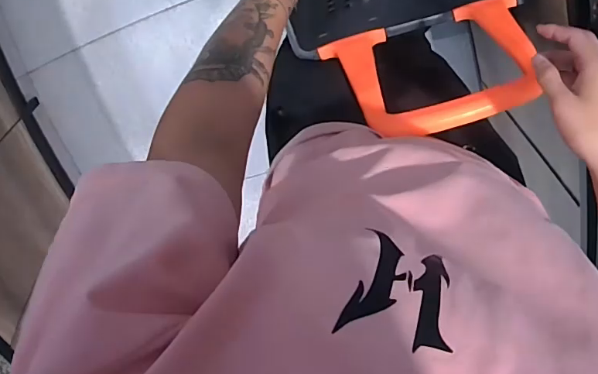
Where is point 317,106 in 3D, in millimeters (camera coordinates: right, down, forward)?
(23, -101, 593)

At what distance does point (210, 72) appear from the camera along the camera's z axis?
36.7 centimetres

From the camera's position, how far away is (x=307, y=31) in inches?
28.68

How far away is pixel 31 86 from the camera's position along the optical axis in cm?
146.5

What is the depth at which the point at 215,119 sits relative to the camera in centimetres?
35.2

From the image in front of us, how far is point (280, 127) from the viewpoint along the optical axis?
23.76 inches

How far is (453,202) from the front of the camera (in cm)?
32.8

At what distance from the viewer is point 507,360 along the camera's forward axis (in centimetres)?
19.5

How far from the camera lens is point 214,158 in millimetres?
342

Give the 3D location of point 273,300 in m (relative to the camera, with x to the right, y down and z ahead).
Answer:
(-0.013, 0.050, 0.206)

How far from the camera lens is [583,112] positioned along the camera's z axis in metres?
0.338
